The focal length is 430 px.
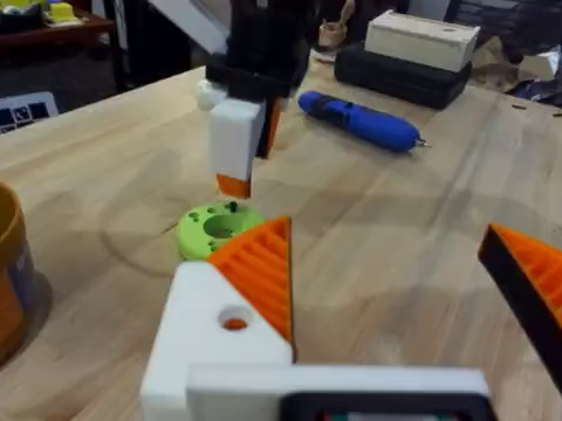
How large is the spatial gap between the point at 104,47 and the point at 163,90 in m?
3.368

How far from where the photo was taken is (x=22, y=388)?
0.966ft

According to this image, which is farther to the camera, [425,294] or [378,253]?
[378,253]

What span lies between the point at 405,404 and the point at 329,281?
29.9 cm

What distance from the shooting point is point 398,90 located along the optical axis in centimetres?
79.1

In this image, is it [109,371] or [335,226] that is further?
[335,226]

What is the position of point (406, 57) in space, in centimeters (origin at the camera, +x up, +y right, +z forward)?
(28.9, 23.8, 80.5)

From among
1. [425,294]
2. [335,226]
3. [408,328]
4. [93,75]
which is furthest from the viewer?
[93,75]

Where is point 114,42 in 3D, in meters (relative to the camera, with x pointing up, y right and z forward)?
(1.067, -1.059, 2.742)

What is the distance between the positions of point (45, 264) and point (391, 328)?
0.314 m

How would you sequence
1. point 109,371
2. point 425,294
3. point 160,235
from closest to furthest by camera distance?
point 109,371 < point 425,294 < point 160,235

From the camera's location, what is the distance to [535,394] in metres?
0.319

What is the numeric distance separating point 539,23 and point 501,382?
1389 mm

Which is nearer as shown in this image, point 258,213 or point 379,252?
point 379,252

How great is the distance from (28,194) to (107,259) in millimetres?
151

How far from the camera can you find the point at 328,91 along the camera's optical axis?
809 millimetres

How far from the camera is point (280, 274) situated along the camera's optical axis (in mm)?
169

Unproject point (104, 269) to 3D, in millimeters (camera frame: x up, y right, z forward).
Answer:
(-54, -161, 392)

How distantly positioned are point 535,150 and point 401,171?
25.7cm

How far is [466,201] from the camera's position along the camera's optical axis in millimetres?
531

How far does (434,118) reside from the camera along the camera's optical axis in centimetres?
74.3

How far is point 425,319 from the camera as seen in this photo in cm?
37.1

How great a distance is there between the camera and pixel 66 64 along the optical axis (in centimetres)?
332.9
